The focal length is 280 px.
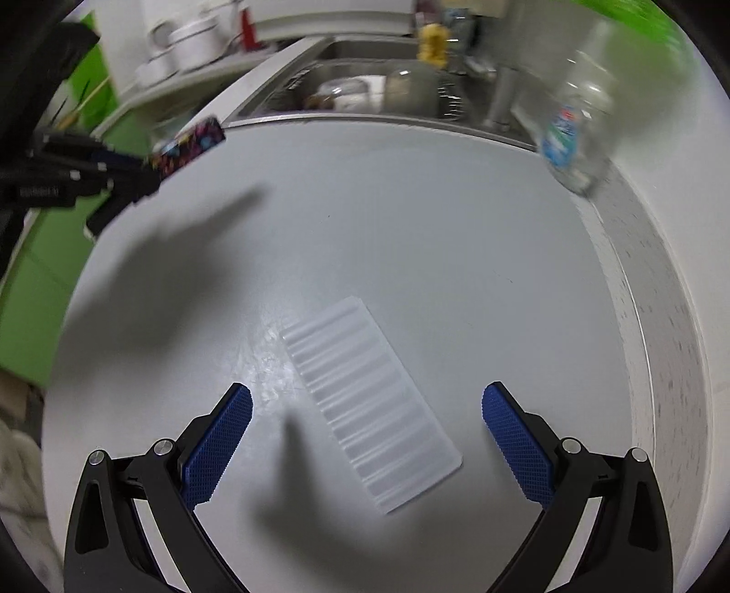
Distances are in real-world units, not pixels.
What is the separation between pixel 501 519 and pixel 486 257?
169 mm

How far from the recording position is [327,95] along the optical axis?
1.030 feet

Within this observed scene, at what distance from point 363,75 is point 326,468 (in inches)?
26.06

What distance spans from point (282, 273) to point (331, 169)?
11.1 centimetres

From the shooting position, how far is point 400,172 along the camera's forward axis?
219 mm

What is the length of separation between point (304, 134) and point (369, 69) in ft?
1.241

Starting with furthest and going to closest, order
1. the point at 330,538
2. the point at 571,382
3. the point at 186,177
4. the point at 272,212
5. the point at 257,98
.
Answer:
the point at 257,98
the point at 186,177
the point at 272,212
the point at 571,382
the point at 330,538

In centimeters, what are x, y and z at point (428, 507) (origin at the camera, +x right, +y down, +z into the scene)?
(3.1, 10.2, 11.5)

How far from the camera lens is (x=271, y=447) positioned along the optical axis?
0.416 ft

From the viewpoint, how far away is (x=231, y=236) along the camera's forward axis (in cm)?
18.5

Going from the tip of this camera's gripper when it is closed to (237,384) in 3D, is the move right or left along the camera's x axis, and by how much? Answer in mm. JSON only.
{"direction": "left", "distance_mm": 55}

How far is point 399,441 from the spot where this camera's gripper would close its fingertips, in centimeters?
3.4

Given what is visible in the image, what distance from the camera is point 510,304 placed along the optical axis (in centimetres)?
16.6

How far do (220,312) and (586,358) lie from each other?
24.7 centimetres

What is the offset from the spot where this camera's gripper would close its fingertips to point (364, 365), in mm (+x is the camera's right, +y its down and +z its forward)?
(-3, -7, 18)

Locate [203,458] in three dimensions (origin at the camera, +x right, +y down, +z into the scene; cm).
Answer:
(-5.0, 4.5, 6.6)

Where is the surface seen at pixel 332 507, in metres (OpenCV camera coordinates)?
(-0.018, 0.099, 0.115)

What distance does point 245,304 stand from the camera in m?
0.162

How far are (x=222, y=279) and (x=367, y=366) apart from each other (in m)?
0.111

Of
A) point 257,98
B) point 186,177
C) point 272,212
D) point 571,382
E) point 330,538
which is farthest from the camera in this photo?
point 257,98

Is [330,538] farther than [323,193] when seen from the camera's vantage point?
No

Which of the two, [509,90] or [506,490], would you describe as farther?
[509,90]

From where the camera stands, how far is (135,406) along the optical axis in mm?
128

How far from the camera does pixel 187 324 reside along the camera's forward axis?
0.155 m

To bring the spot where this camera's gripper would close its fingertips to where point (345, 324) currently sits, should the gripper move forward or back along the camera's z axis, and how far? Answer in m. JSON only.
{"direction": "forward", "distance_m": 0.028}

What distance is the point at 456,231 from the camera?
191mm
